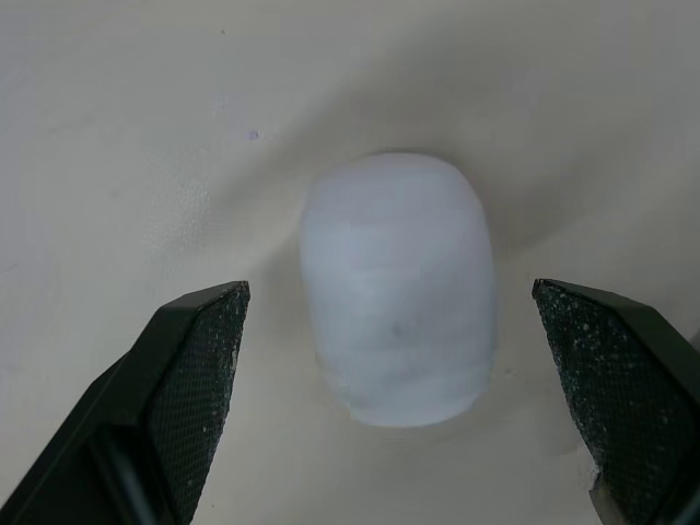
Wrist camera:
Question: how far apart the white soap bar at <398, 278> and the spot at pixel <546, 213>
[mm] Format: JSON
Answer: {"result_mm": 51}

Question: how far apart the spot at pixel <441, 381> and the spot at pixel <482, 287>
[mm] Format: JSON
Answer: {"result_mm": 21}

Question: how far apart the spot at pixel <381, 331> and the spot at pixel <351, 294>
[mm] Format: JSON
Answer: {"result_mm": 9}

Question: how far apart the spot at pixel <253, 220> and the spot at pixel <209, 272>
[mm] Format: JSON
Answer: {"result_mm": 19}

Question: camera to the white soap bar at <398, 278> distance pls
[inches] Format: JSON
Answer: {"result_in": 3.1}

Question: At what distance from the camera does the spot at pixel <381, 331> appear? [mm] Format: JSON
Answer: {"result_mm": 81}

